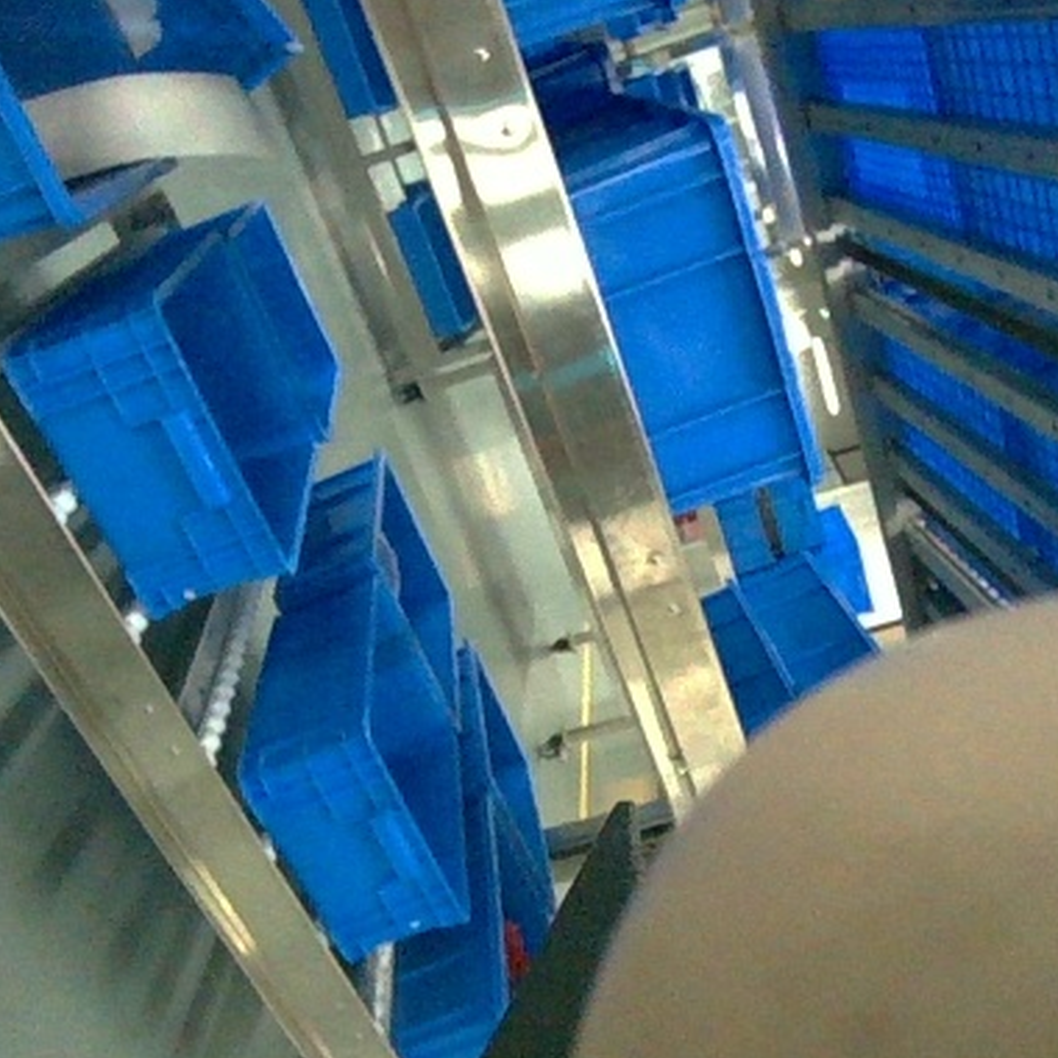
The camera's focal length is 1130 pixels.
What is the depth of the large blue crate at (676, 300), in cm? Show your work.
Actual span ≈ 14.2 cm
Edge pixels: (610, 320), (768, 273)
Apparent span = √((768 − 610)² + (320 − 273)²) = 165 px
Depth = focal length × actual span ÷ apparent span = 1130 × 14.2 ÷ 165 = 97.2 cm
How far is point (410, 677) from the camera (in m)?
1.696
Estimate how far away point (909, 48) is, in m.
1.380
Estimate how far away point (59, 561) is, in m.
1.038
